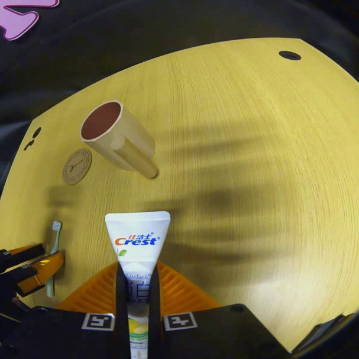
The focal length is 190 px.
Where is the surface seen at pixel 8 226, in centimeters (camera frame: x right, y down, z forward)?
(-49.8, 16.8, 37.9)

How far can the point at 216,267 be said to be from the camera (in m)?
0.191

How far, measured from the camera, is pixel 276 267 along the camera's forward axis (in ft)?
0.550

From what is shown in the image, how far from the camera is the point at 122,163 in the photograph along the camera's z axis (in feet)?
0.883

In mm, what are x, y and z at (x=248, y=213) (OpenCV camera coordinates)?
(81, 43, 206)

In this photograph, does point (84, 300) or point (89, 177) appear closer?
point (84, 300)

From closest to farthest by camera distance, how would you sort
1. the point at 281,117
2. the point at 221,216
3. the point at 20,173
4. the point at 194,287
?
1. the point at 194,287
2. the point at 221,216
3. the point at 281,117
4. the point at 20,173

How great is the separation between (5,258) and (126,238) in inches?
10.50

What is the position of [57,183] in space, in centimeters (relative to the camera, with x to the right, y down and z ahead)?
(-26.7, 0.9, 35.7)

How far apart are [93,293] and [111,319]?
31 mm

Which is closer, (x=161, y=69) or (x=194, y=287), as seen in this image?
(x=194, y=287)

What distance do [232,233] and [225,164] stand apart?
0.325 ft

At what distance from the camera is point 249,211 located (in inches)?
8.14

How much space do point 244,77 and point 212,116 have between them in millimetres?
131

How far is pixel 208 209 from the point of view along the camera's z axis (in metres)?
0.225

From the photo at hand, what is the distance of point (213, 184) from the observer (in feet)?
0.778

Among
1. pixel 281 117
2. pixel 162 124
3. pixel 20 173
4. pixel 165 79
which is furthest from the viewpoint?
pixel 20 173

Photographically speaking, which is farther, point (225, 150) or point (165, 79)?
point (165, 79)

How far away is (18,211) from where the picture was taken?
38.4 centimetres

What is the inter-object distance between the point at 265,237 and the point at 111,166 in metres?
0.269

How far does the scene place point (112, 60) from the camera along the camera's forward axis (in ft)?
1.426

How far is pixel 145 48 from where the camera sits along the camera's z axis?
40.9 centimetres

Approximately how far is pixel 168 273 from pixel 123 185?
0.199 m
